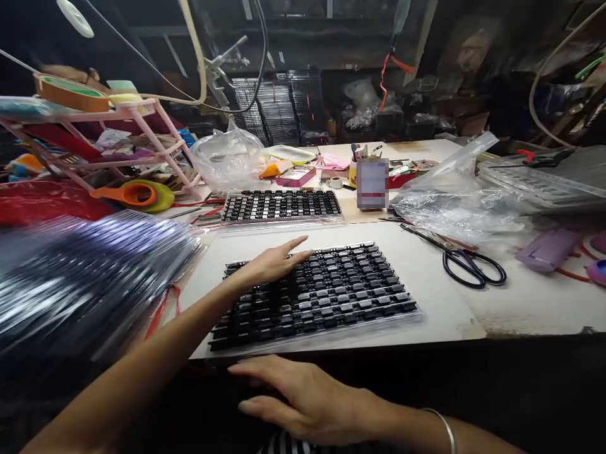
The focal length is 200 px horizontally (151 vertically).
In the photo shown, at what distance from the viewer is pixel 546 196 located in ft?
1.157

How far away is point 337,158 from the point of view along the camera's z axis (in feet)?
2.572

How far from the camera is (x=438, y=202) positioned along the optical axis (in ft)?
1.554

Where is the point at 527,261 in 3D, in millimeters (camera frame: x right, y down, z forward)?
(441, 92, 337)

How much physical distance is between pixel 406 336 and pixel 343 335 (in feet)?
0.300

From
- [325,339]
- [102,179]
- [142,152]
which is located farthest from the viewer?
[102,179]

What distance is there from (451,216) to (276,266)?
43.0 centimetres

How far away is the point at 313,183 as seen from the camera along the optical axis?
0.729m

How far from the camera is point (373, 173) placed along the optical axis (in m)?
0.484

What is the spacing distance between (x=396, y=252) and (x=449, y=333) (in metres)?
0.199

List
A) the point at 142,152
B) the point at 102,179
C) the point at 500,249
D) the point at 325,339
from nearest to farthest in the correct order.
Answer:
the point at 325,339, the point at 500,249, the point at 142,152, the point at 102,179

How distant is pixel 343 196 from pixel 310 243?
29.4 cm

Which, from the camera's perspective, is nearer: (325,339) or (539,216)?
(325,339)

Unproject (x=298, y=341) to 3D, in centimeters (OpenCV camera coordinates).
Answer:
(-0.4, 22.0, 28.9)

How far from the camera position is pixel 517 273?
1.108ft

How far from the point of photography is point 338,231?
0.490 metres

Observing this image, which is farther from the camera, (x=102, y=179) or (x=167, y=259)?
(x=102, y=179)

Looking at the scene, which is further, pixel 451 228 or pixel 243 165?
pixel 243 165

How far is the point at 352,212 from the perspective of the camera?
21.35 inches

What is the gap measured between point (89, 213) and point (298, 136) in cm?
239.4

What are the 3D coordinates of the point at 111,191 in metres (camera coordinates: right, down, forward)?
(-0.534, -0.133, 0.625)

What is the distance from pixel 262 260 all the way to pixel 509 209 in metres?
0.582

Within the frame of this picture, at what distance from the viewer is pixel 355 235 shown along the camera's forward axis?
0.473m
